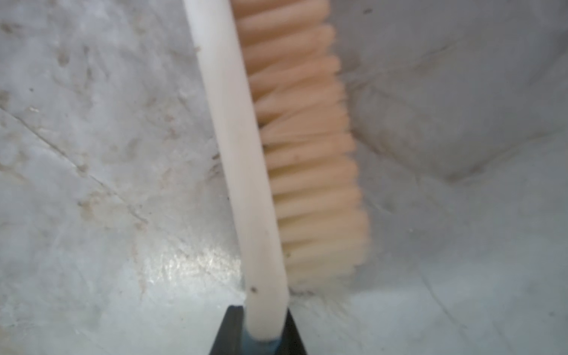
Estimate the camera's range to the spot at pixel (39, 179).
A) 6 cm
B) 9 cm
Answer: B
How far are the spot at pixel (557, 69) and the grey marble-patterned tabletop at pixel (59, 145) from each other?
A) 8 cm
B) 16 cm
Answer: B
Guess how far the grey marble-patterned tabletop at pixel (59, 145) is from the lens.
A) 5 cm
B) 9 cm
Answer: B
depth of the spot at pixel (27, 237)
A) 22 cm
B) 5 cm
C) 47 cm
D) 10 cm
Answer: D
